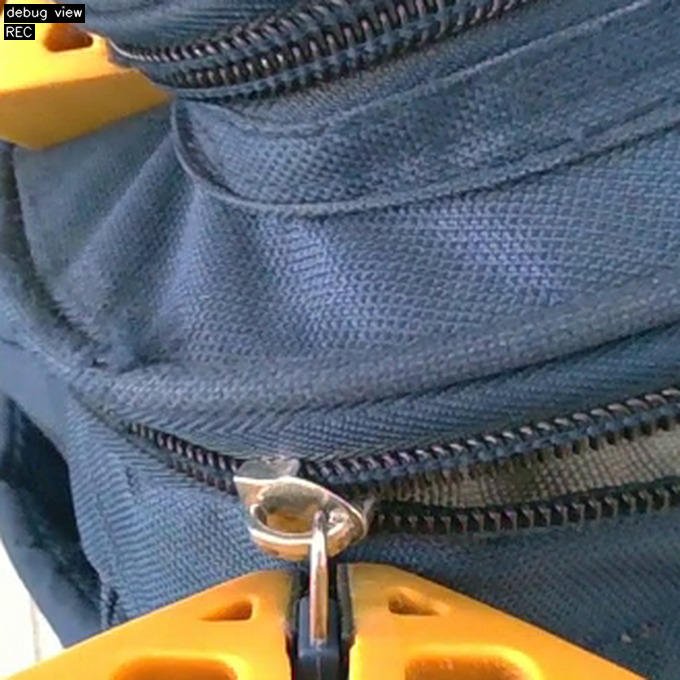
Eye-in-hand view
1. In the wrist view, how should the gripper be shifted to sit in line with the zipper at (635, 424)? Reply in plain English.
For a straight-on approach to the zipper at (635, 424), shift the end effector 3.1 cm right and 2.6 cm up.
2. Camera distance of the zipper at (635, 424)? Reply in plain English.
The distance between the lens and the zipper at (635, 424) is 8.1 cm.
